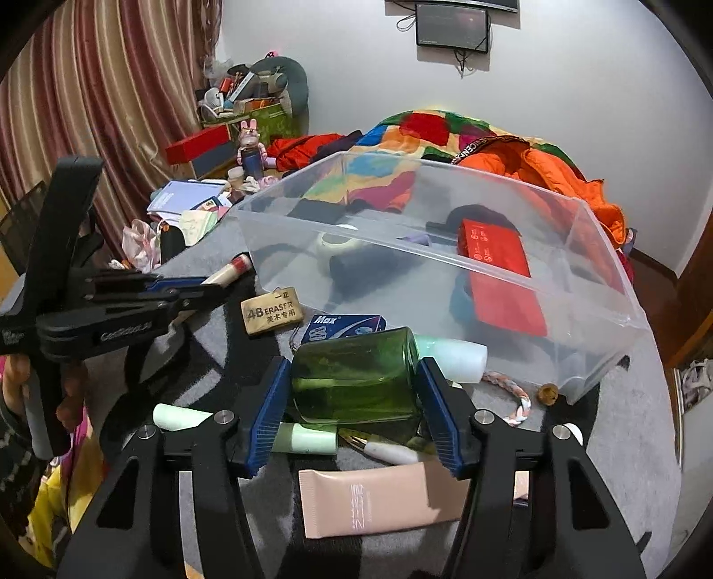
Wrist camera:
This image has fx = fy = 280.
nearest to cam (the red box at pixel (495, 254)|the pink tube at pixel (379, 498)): The pink tube.
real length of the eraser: 4.0cm.
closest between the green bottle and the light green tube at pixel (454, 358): The green bottle.
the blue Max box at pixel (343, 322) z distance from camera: 16.9cm.
